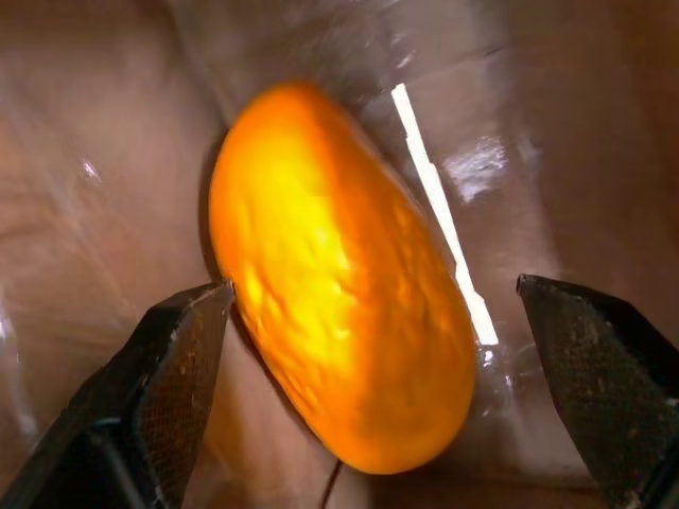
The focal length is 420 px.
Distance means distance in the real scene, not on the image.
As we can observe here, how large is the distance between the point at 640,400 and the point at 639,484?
0.01 meters

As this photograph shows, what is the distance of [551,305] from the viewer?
8.7 cm

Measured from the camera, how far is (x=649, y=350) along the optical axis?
6.5 cm

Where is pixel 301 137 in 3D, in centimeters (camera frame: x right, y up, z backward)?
(-0.8, 2.8, -9.8)

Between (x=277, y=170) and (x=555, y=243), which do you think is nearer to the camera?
(x=277, y=170)

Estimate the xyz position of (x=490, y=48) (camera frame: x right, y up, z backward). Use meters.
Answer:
(0.053, 0.070, -0.140)

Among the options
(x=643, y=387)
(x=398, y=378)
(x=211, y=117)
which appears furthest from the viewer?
(x=211, y=117)

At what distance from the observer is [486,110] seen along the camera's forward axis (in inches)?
5.69

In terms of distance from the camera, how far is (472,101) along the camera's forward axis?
0.476 ft

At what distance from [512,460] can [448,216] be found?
0.289ft

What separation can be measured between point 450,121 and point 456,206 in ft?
0.10

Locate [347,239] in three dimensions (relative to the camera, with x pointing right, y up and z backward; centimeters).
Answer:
(0.3, 0.3, -9.0)

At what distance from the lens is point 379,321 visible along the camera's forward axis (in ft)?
0.30

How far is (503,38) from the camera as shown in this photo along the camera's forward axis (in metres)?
0.14

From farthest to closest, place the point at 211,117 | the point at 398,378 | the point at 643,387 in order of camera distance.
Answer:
the point at 211,117 > the point at 398,378 > the point at 643,387

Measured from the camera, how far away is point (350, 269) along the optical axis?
90 millimetres

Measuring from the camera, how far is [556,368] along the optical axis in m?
0.09

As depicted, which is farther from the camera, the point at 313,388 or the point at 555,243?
the point at 555,243

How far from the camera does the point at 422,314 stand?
0.323 ft

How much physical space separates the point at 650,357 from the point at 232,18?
0.16m

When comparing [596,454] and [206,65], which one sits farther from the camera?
[206,65]

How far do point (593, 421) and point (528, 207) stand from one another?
88mm
